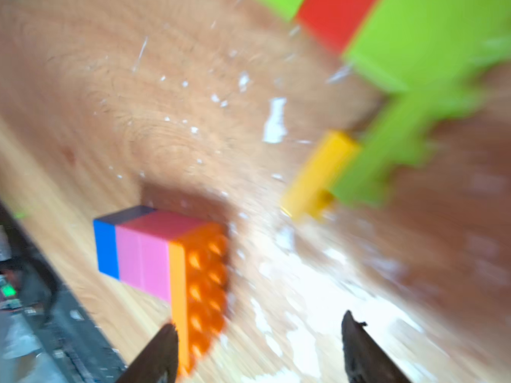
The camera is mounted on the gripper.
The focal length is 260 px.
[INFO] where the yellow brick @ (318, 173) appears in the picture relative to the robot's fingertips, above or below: above
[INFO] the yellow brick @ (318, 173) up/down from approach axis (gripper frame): up: 5.4 cm
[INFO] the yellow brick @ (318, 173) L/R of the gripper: right
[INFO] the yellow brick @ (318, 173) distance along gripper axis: 1.7 cm
